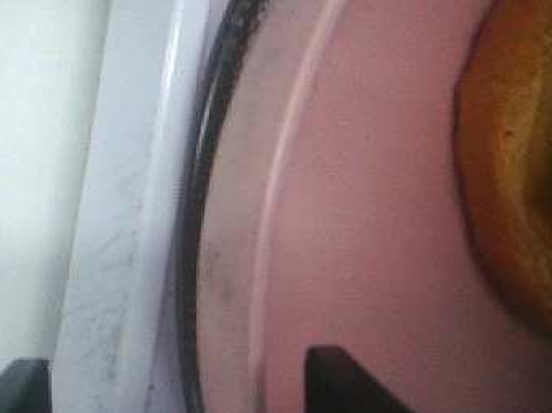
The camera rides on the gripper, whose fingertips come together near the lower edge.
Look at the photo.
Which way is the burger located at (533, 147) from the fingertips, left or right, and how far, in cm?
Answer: Close to 8.1 centimeters to the right.
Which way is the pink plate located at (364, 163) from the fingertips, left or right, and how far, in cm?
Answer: Close to 4.6 centimeters to the right.
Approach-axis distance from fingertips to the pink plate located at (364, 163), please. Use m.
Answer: 0.074 meters in the pointing direction.
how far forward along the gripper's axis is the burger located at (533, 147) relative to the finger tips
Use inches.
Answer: 2.7 inches in the pointing direction.
